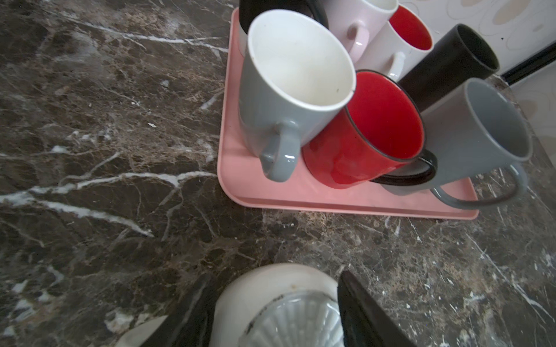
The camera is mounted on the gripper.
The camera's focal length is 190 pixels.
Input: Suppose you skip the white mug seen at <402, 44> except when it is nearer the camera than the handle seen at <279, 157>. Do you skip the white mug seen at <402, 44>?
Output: Yes
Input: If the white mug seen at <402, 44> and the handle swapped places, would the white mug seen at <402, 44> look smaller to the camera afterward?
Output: No
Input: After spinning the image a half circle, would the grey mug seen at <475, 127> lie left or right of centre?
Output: Left
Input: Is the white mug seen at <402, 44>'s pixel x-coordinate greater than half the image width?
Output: Yes
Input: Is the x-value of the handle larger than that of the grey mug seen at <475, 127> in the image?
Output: No
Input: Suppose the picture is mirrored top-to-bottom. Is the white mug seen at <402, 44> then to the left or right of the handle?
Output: Right
